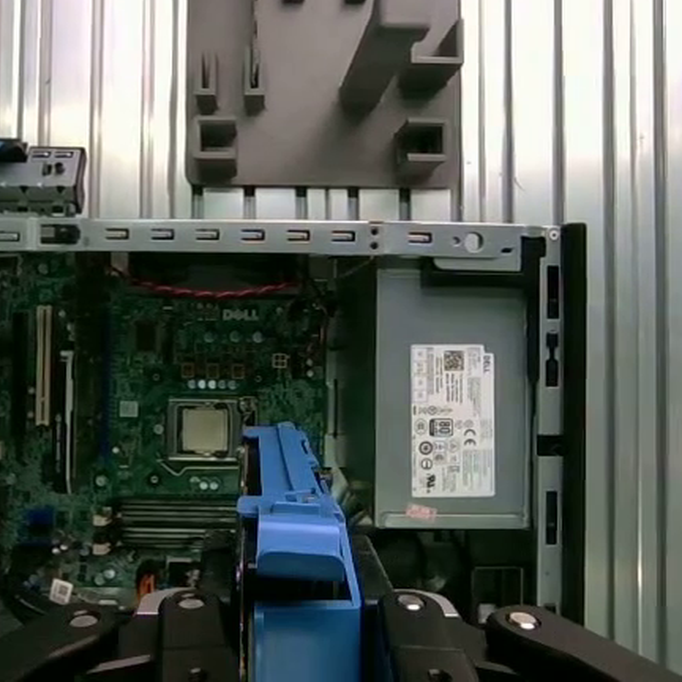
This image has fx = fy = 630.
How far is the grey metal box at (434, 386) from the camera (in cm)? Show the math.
Actual size: about 12.3 cm
Endpoints: (434, 284), (434, 526)
Size in the image = 526 - 284 = 242 px
Depth = focal length * actual size / size in the image = 630 * 12.3 / 242 = 32.0 cm
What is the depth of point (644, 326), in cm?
47.7
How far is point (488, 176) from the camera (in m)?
0.479
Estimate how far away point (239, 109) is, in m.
0.470
